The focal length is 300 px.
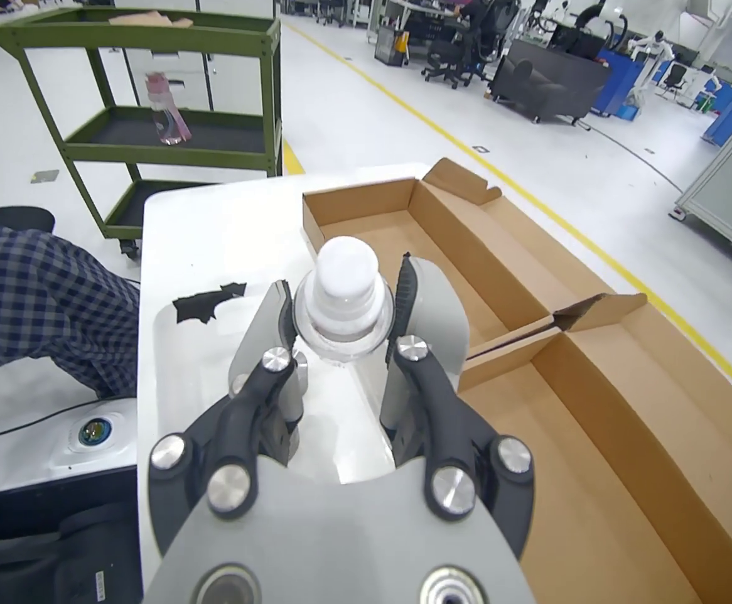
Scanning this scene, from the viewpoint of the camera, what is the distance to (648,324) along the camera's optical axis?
0.441m

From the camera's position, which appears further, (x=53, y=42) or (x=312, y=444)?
(x=53, y=42)

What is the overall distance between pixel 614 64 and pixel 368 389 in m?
4.537

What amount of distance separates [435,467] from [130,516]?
694 mm

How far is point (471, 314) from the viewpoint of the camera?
423 millimetres

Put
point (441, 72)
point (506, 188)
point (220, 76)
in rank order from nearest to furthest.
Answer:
point (220, 76) < point (506, 188) < point (441, 72)

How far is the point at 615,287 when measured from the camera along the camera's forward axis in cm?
140.6

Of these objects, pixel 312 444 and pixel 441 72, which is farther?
pixel 441 72

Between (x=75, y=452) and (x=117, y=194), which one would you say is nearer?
(x=75, y=452)

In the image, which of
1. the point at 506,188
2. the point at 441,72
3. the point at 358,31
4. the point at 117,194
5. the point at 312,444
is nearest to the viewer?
the point at 312,444

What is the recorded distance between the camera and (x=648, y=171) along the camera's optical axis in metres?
2.429

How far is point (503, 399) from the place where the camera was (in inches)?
14.01

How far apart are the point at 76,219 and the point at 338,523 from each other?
1.750 m

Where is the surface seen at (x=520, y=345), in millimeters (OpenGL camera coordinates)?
(165, -47, -328)

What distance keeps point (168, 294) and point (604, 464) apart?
1.832 ft

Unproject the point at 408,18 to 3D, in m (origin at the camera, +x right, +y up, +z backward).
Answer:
(0.522, 3.480, -3.339)

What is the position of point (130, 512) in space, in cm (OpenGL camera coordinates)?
(-41.2, -37.0, -49.9)

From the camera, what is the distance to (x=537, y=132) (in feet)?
8.740

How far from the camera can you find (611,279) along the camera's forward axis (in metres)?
1.443

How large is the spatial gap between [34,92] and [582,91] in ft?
12.686

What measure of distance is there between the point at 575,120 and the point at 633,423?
383.1 centimetres

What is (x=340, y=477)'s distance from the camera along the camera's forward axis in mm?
291

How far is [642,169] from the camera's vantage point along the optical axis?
2.450 meters
